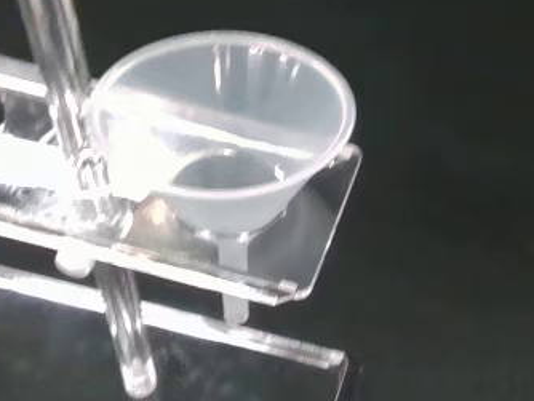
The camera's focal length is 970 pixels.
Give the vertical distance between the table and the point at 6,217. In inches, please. 6.8
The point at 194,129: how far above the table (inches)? 7.5
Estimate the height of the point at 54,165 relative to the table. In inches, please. 7.0
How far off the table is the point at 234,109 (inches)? 7.5
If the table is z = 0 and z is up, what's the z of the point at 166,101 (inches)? 7.8
